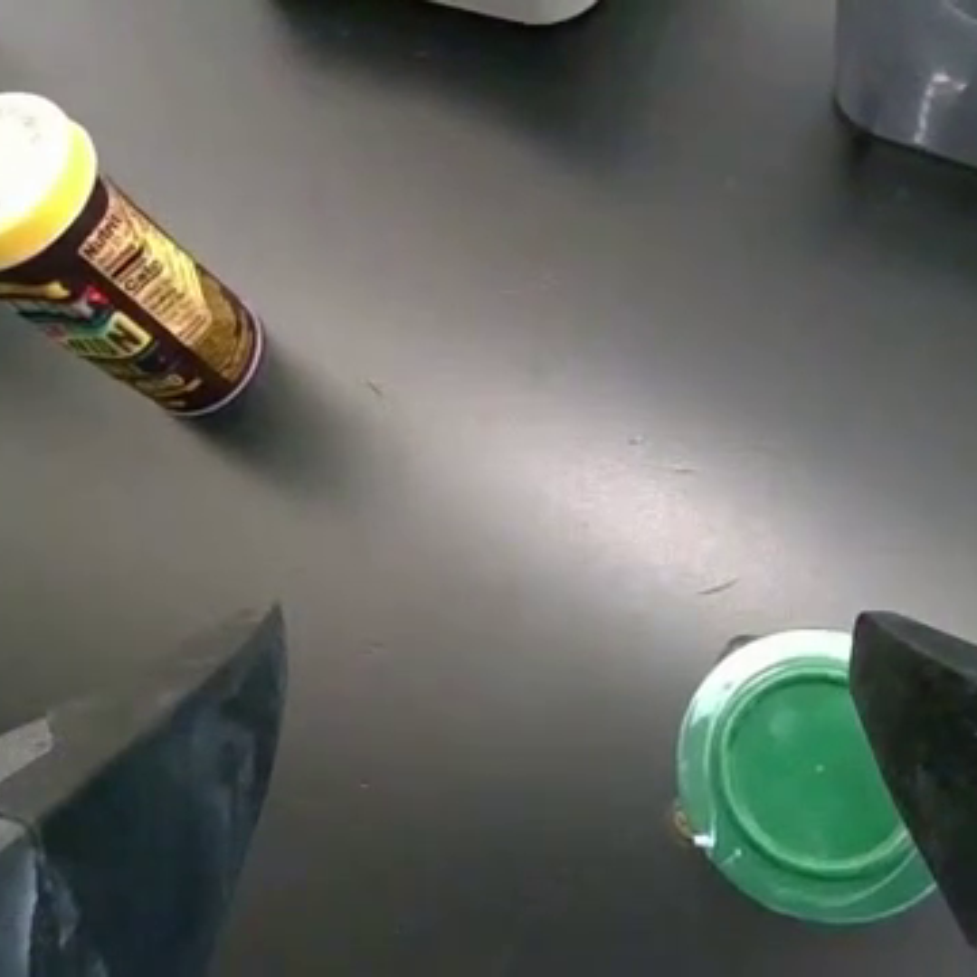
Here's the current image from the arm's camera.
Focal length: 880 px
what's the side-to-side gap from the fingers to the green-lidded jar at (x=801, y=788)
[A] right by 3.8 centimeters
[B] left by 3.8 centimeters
A
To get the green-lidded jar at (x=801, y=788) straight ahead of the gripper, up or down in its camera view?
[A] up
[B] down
B
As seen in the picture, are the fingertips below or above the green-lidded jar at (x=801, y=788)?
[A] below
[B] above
B
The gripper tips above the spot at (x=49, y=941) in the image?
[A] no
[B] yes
B
